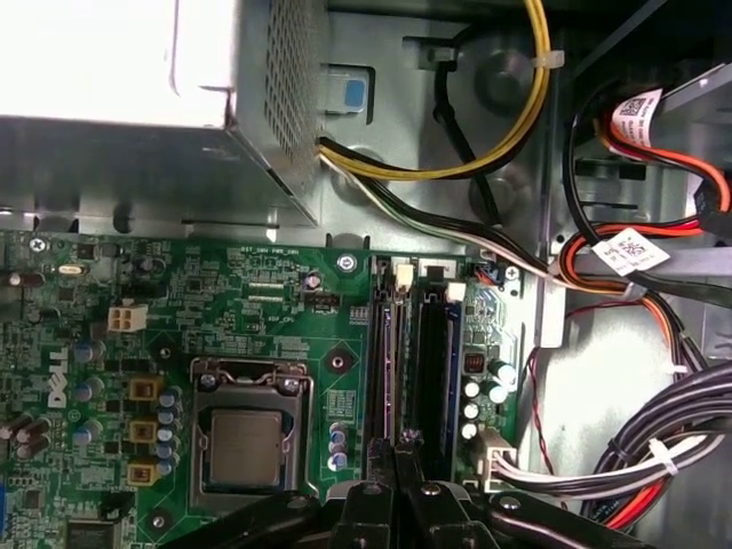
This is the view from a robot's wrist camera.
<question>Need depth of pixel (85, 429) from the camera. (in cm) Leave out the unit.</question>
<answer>19.0</answer>
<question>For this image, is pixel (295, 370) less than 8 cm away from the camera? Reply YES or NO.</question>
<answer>NO</answer>
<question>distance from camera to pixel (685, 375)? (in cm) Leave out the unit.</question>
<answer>16.2</answer>
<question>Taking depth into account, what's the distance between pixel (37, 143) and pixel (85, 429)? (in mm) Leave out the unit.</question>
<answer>163</answer>
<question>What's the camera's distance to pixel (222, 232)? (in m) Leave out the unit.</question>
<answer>0.199</answer>
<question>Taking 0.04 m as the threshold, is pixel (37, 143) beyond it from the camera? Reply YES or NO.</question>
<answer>YES</answer>
